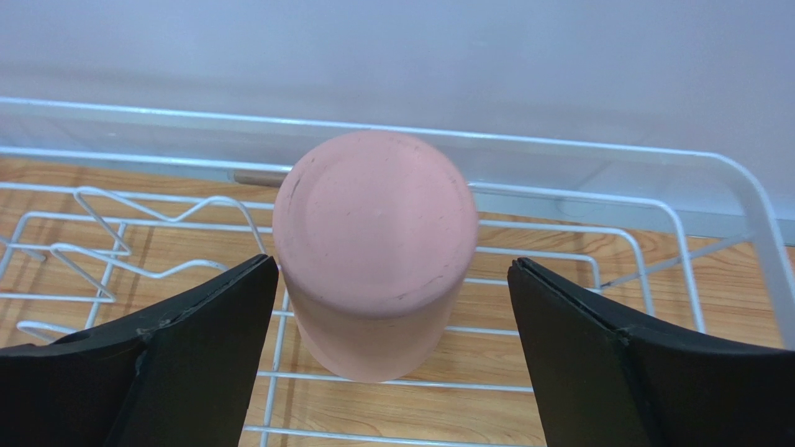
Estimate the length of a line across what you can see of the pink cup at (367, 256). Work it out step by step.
Actual span ~ 5.7 cm
Endpoints: (285, 280), (477, 226)
Span in pixels = sqrt((477 - 285)**2 + (280 - 226)**2) = 199 px
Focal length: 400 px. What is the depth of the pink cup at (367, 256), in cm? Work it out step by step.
Depth = focal length * actual span / span in pixels = 400 * 5.7 / 199 = 11.5 cm
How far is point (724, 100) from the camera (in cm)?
20.3
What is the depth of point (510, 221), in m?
0.283
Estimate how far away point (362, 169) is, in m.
0.122
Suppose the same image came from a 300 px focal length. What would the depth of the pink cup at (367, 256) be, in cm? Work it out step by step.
Depth = focal length * actual span / span in pixels = 300 * 5.7 / 199 = 8.6 cm
